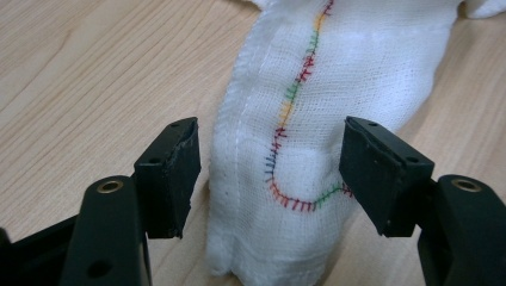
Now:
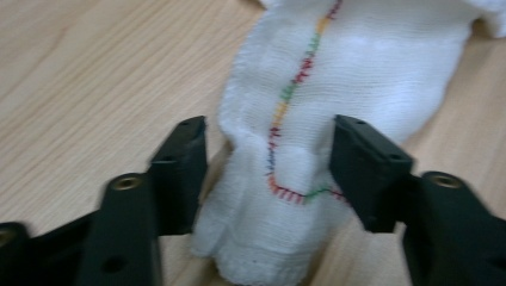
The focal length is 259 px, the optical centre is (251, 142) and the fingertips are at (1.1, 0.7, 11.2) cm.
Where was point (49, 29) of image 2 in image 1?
[57, 31]
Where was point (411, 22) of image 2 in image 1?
[403, 10]
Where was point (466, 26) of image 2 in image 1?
[454, 10]
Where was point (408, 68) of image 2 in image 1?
[406, 56]
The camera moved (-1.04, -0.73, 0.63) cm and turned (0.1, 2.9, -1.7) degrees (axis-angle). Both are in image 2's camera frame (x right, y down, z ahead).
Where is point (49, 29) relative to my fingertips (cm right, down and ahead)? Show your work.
Match in image 1: (57, 31)
Lens distortion: small
With the camera's turn undone = (57, 31) rotated by (-0.1, -2.9, 1.7) degrees = (39, 21)
Parallax in x = 39 - 49 = -10 px
Pixels from centre = 39 - 251 = -212 px
Depth = (focal length * move right - pixels from centre * move ahead) / parallax = (259 * (-1.04) - (-212) * 0.63) / (-10) = (-269.36 - (-133.56)) / (-10) = -135.8 / (-10) = 13.6 cm
Right of the camera ≈ -10.8 cm
Down from the camera ≈ -6.0 cm
Offset = (right, down, depth) - fingertips = (-10.8, -6.0, 13.6) - (1.1, 0.7, 11.2) = (-11.9, -6.7, 2.4) cm
If I closed now, would that point be between the fingertips? no
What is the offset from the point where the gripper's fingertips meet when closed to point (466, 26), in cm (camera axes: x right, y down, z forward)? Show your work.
Match in image 1: (454, 10)
Lens distortion: small
With the camera's turn undone = (454, 10) rotated by (-0.1, -2.9, 1.7) degrees = (437, 21)
Parallax in x = 437 - 466 = -29 px
Pixels from centre = 437 - 251 = 186 px
Depth = (focal length * move right - pixels from centre * move ahead) / parallax = (259 * (-1.04) - 186 * 0.63) / (-29) = (-269.36 - 117.18) / (-29) = -386.54 / (-29) = 13.3 cm
Right of the camera = (x - centre x) * depth / focal length = (466 - 251) * 13.3 / 259 = 11.0 cm
Down from the camera = (y - centre y) * depth / focal length = (26 - 142) * 13.3 / 259 = -6.0 cm
Offset = (right, down, depth) - fingertips = (11.0, -6.0, 13.3) - (1.1, 0.7, 11.2) = (9.9, -6.7, 2.1) cm
If I closed now, would that point be between the fingertips? no
